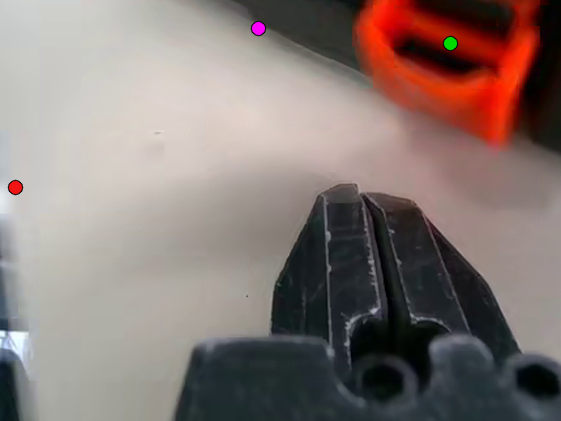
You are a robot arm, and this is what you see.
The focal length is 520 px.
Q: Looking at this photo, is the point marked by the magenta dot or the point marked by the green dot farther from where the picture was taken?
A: The point marked by the magenta dot.
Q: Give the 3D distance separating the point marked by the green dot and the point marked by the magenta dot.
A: ~65 millimeters.
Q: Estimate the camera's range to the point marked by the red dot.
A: ~133 millimeters.
